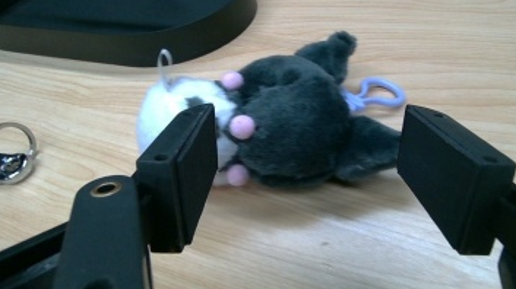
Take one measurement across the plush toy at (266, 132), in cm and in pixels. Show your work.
Physical size ≈ 6.0 cm
Edge pixels: (250, 65), (280, 185)
Apparent size = √((280 − 250)² + (185 − 65)²) = 124 px
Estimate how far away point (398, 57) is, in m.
0.222
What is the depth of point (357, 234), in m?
0.141
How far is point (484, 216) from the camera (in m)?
0.070
